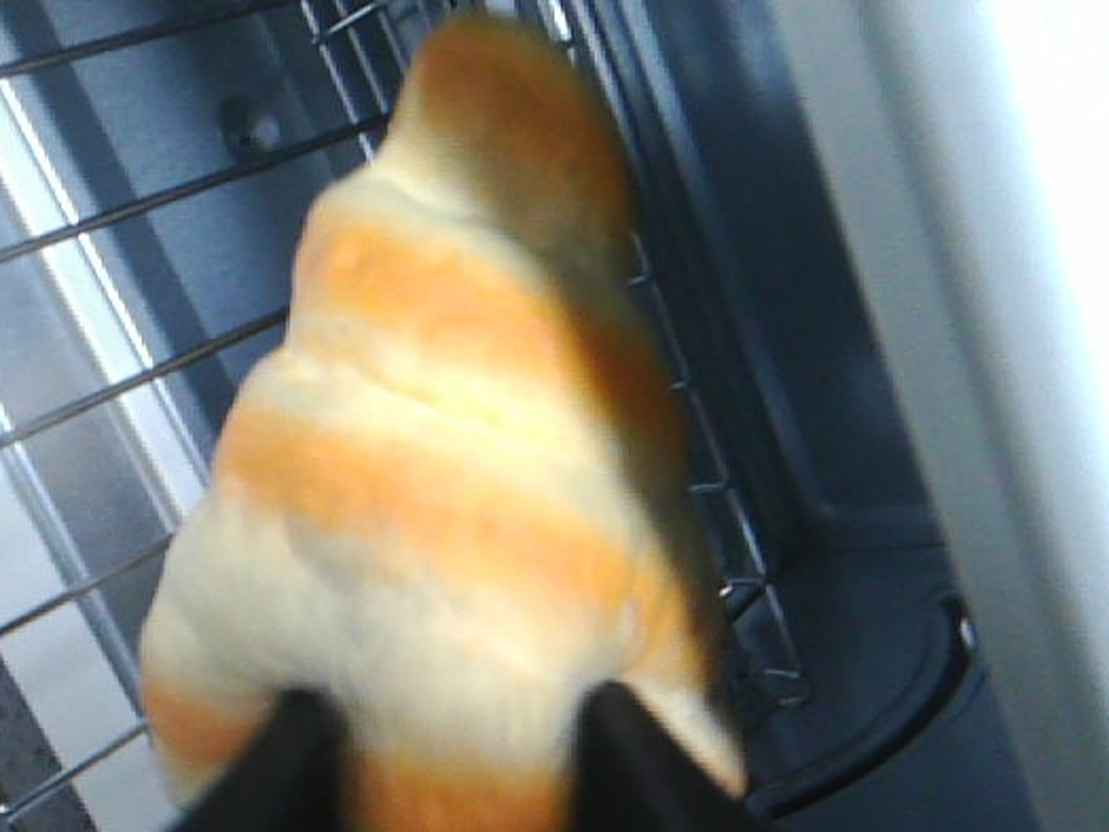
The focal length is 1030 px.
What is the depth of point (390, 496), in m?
0.109
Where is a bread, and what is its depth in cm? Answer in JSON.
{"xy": [443, 534], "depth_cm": 10.8}
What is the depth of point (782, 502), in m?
0.291
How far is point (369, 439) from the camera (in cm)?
11.0
